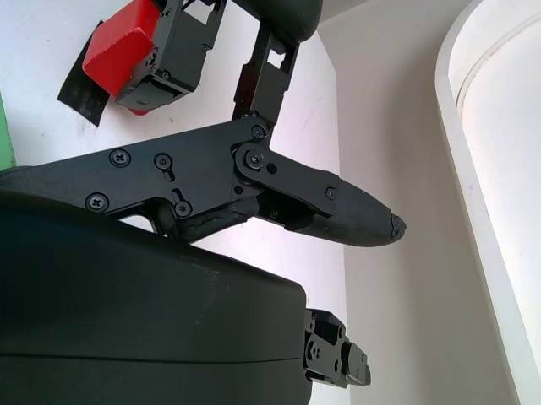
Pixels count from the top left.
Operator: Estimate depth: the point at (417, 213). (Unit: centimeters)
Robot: 83.5 cm.
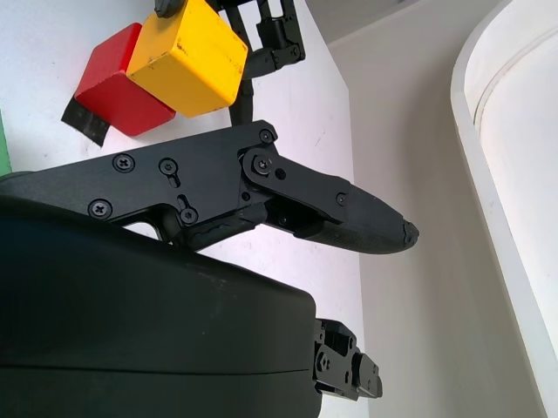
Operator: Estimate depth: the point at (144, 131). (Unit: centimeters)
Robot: 24.9 cm.
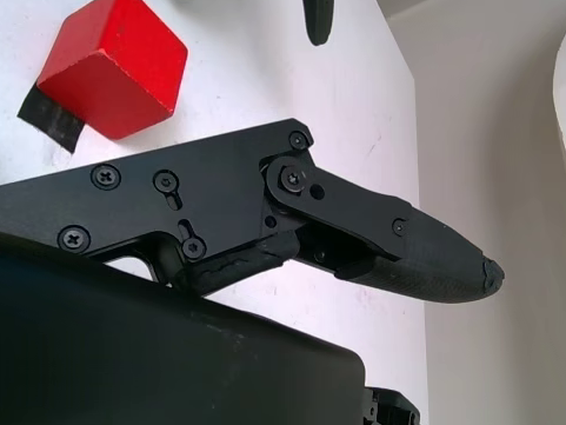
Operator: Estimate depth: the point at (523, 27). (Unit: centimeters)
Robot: 107.1 cm.
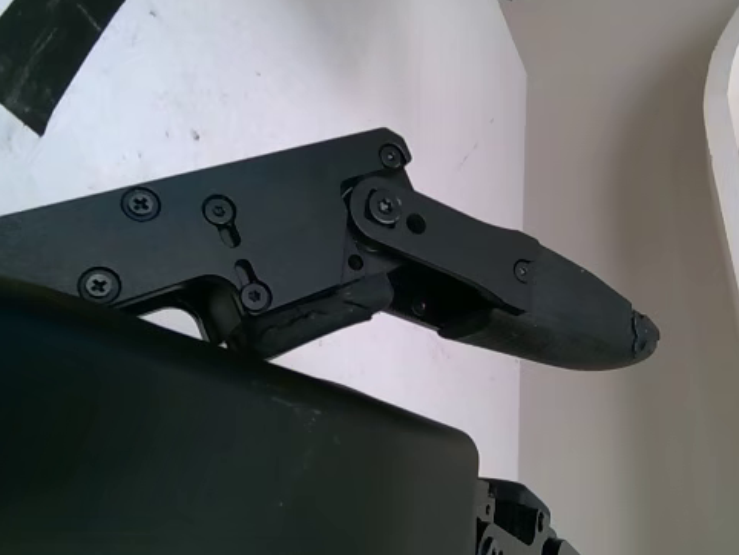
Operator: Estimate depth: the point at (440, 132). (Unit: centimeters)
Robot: 56.8 cm.
